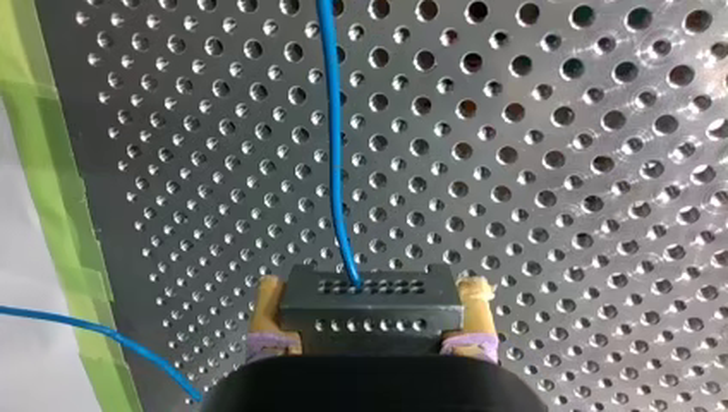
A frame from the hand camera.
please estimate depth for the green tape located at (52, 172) ~30.4 centimeters
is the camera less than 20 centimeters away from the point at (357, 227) No
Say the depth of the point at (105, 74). ~26.4 centimeters
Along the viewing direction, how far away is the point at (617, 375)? ~28.2 centimeters
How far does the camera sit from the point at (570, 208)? ~24.1 centimeters
